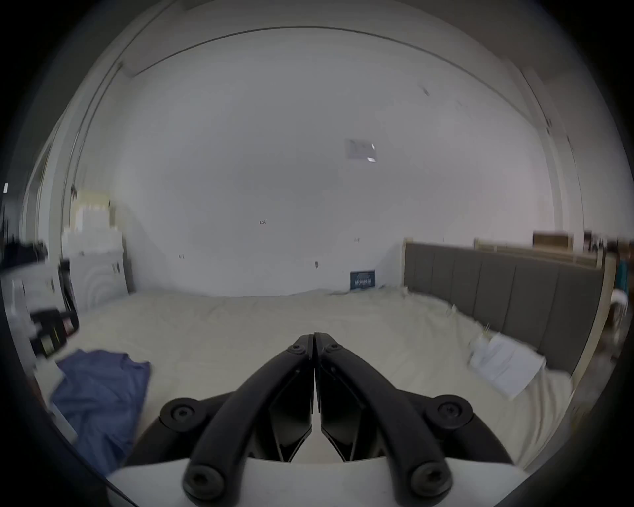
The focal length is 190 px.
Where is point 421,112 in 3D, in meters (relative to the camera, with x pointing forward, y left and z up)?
(1.131, -0.886, 1.203)

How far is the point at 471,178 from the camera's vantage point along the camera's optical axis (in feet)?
4.070

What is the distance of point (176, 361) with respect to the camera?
0.439 meters

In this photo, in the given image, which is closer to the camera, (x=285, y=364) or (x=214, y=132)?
(x=285, y=364)

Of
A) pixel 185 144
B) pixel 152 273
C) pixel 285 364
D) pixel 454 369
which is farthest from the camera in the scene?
pixel 152 273

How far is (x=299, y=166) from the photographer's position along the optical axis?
113.8 centimetres

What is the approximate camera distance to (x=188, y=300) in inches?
41.88

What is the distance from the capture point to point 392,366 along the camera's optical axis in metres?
0.402

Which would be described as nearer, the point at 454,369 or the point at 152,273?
the point at 454,369

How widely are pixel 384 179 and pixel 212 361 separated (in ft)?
4.519

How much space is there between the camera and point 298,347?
0.286 feet

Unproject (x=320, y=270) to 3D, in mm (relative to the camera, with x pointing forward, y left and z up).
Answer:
(1234, -24, -108)

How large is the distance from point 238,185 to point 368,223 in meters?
0.905

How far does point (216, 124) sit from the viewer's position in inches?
40.75

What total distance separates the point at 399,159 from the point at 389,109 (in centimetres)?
44.7

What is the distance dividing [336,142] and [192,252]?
4.143ft

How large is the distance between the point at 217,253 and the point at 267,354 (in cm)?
89.3

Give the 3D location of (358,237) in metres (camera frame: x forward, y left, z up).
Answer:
(1.229, -0.277, 0.114)

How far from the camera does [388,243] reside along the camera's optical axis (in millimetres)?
1250

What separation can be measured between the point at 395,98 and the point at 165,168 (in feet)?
6.305

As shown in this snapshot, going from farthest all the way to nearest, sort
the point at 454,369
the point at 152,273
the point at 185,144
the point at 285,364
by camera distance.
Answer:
the point at 152,273 → the point at 185,144 → the point at 454,369 → the point at 285,364

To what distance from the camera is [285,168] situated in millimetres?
1132
